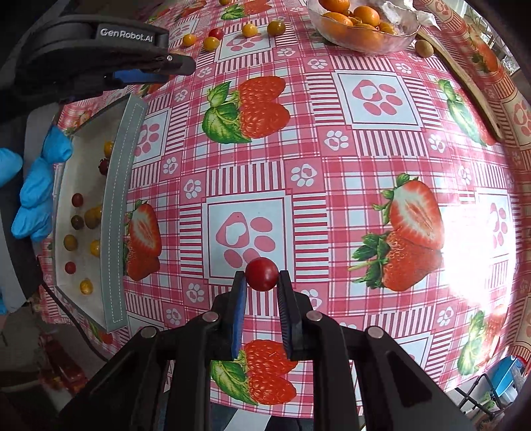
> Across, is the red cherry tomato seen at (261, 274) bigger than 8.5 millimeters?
yep
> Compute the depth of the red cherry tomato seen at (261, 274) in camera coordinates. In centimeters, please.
roughly 11.3 centimeters
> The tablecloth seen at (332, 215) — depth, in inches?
roughly 5.7 inches
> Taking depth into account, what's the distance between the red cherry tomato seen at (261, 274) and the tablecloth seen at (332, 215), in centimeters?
roughly 7.0 centimeters
